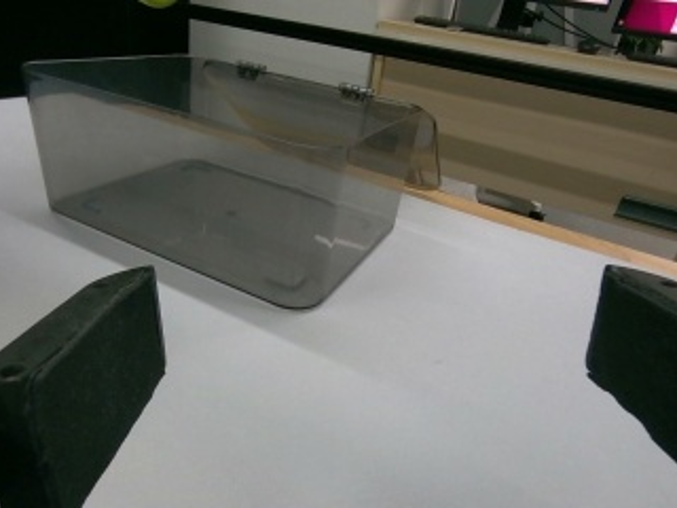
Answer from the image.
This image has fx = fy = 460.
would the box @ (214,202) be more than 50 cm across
no

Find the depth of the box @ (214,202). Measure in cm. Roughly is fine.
26

